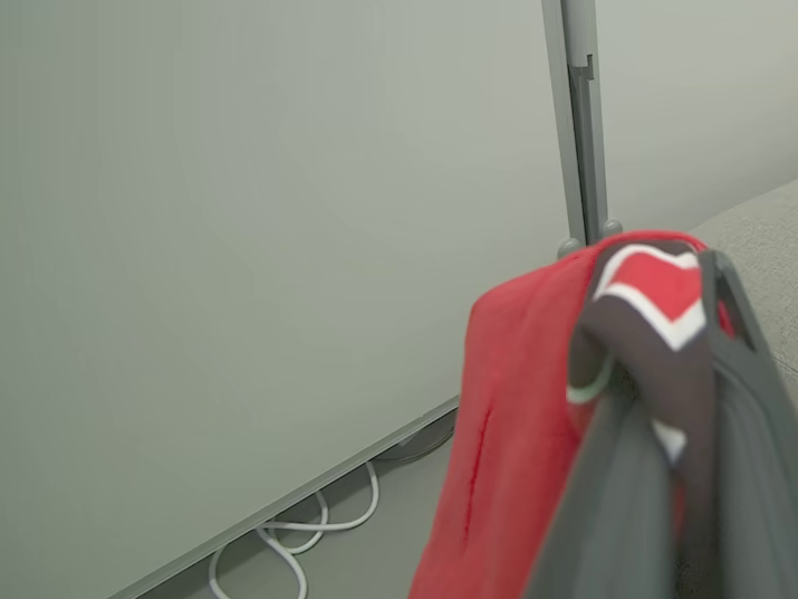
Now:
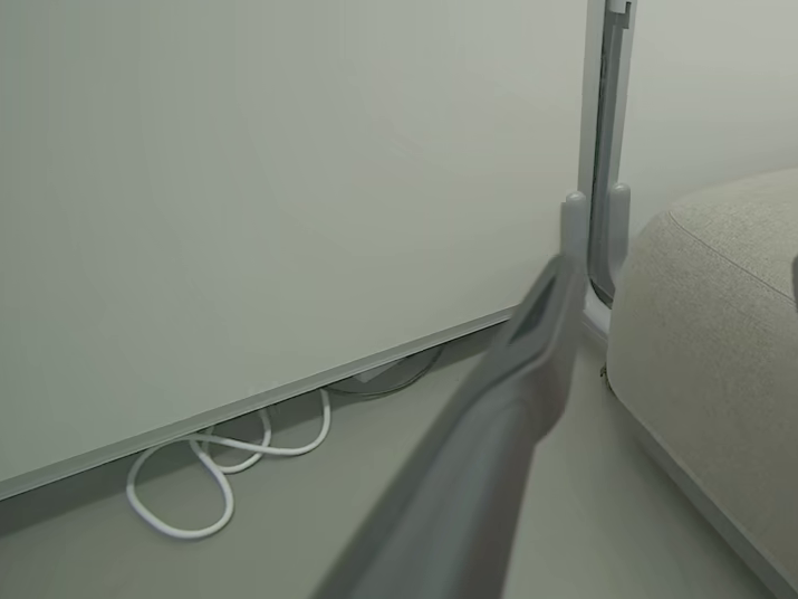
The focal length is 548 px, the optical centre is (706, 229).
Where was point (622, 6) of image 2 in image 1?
[583, 59]
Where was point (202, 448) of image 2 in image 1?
[269, 534]
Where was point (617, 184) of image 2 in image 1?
[608, 222]
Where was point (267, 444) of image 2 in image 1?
[325, 521]
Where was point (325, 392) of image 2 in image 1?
[370, 464]
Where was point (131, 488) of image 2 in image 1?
[213, 581]
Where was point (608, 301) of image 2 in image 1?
hidden
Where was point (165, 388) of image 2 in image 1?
[225, 494]
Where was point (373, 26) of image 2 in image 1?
[347, 139]
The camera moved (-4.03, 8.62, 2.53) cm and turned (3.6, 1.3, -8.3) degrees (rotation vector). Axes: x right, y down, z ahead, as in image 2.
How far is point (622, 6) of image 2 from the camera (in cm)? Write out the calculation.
Same point in image 1: (583, 59)
Lens distortion: small
Without the rotation = (583, 59) rotated by (-3.6, -1.3, 8.3) degrees = (595, 79)
Parallax in y = 79 − 6 = 73 px
Pixels from centre = 79 − 229 = -150 px
Depth = (focal length × move down − pixels from centre × move ahead) ÷ parallax = (548 × 8.62 − (-150) × 2.53) ÷ 73 = (4723.76 − (-379.5)) ÷ 73 = 5103.26 ÷ 73 = 69.9 cm
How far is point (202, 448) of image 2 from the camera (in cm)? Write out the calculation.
Same point in image 1: (269, 534)
Lens distortion: too large to triangulate
Estimated depth ≈ 58.4 cm
